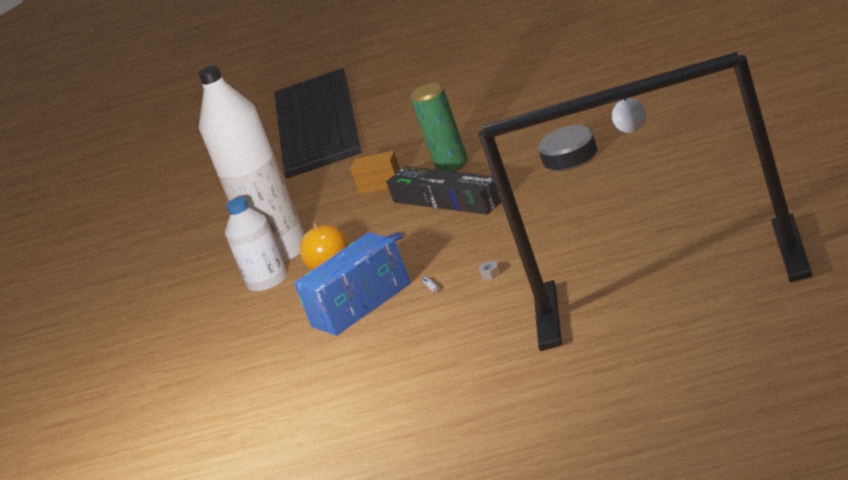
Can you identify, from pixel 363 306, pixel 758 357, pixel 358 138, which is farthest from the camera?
pixel 358 138

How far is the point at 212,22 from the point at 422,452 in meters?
1.817

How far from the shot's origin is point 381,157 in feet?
11.043

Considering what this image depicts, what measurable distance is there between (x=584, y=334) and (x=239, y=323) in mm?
579

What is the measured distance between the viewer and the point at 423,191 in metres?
3.256

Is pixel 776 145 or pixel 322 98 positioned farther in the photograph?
pixel 322 98

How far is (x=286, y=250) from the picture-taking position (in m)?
3.258

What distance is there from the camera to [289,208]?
10.673 feet

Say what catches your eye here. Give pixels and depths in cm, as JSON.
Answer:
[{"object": "nut", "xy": [489, 270], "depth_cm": 300.4}]

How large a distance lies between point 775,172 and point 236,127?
2.721 feet

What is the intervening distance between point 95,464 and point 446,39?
1.230m

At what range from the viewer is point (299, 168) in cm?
352.0

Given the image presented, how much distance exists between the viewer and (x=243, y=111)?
10.409ft

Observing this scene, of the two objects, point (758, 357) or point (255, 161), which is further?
point (255, 161)

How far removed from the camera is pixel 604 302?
2.856m

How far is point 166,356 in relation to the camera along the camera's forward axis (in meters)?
3.117

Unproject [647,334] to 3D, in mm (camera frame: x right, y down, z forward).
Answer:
(283, 119, 2751)

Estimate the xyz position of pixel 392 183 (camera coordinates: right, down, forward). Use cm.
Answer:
(-4.8, -8.6, 329.7)
